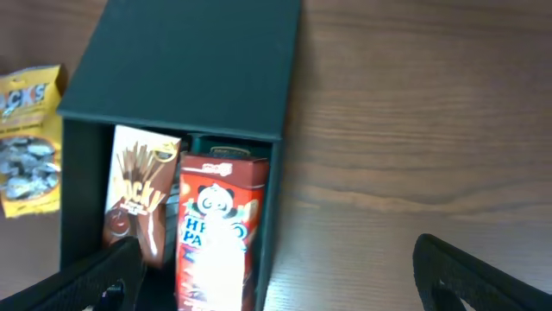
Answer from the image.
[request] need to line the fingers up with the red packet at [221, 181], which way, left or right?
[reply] Left
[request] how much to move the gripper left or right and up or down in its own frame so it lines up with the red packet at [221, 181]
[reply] Left: 4.4 centimetres, then down: 4.6 centimetres
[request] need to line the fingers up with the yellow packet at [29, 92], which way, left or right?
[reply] Left
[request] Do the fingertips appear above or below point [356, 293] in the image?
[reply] Above
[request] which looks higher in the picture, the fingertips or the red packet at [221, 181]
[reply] The red packet at [221, 181]
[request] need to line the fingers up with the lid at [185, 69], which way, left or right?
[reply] Left
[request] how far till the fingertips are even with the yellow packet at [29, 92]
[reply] 24.1 centimetres
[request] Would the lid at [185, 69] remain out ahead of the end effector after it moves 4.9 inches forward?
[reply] Yes
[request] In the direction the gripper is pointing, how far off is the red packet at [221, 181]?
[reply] 12.9 centimetres
